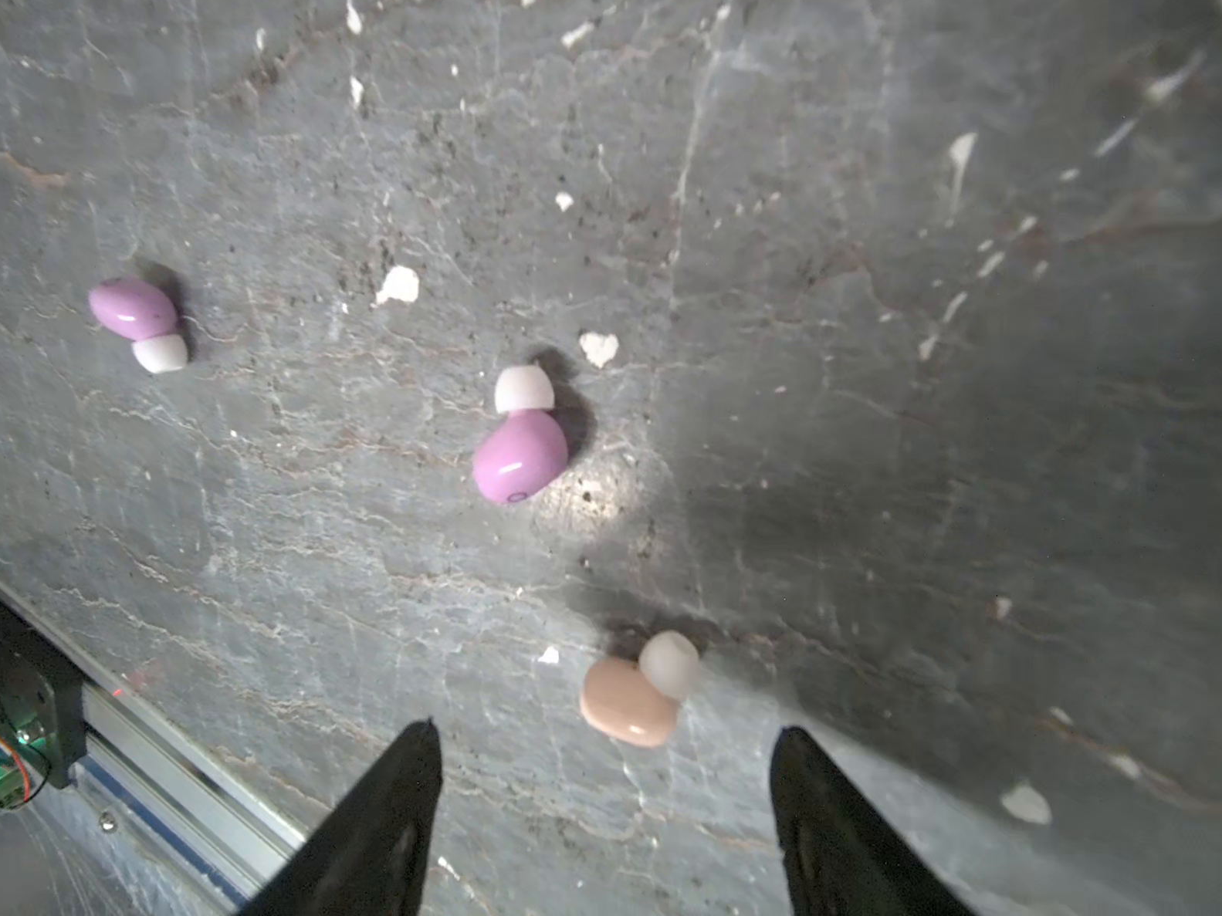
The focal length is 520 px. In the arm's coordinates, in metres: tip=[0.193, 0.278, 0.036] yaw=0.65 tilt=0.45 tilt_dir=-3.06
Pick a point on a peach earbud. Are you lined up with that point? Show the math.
Peach earbud: at (625, 708)
Going straight down, the gripper lands at: (649, 684)
Gap right in the picture ≈ -0.004 m
Gap up in the picture ≈ -0.006 m
Picture right, in the arm's axes = (cos(yaw), sin(yaw)) = (cos(0.65), sin(0.65)) = (0.796, 0.605)
Picture up, in the arm's axes = (-sin(yaw), cos(yaw)) = (-0.605, 0.796)
Move = gap right · picture right + gap up · picture up = -0.004 · (0.796, 0.605) + (-0.006) · (-0.605, 0.796) = (0.000, -0.007) m
New position = tip + move = (0.193, 0.278) + (0.000, -0.007) = (0.193, 0.271) m
Length of the move = √(0.000² + (-0.007)²) = 0.007 m
Lined up (within 0.02 m)? 0.007 < 0.02, so yes
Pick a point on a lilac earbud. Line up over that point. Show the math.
Lilac earbud: at (519, 455)
Going straight down, the gripper lands at: (649, 684)
Gap right in the picture ≈ -0.026 m
Gap up in the picture ≈ 0.047 m
Picture right, in the arm's axes = (cos(yaw), sin(yaw)) = (cos(0.65), sin(0.65)) = (0.796, 0.605)
Picture up, in the arm's axes = (-sin(yaw), cos(yaw)) = (-0.605, 0.796)
Move = gap right · picture right + gap up · picture up = -0.026 · (0.796, 0.605) + 0.047 · (-0.605, 0.796) = (-0.049, 0.022) m
New position = tip + move = (0.193, 0.278) + (-0.049, 0.022) = (0.144, 0.300) m
Length of the move = √((-0.049)² + 0.022²) = 0.054 m
Already lined up (within 0.02 m)? 0.054 ≥ 0.02, so no
